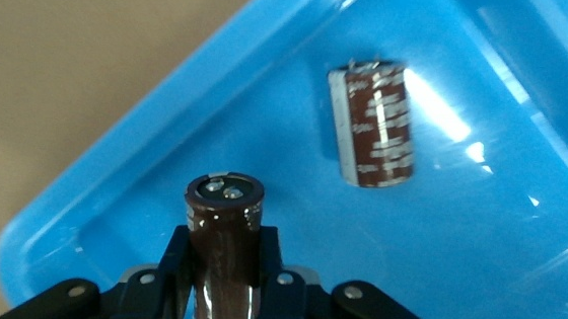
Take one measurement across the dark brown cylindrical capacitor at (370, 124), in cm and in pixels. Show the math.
True size ≈ 2.6 cm
Opposite edges: (336, 128), (408, 121)
Size in the image = √((408 - 336)² + (128 - 121)²) = 72 px
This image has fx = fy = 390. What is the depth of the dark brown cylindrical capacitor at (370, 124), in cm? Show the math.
Depth = focal length · true size / size in the image = 390 · 2.6 / 72 = 14.1 cm
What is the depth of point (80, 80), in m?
0.186
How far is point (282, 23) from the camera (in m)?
0.140
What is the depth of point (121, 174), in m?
0.169
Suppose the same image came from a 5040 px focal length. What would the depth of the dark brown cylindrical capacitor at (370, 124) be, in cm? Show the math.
Depth = focal length · true size / size in the image = 5040 · 2.6 / 72 = 182.0 cm
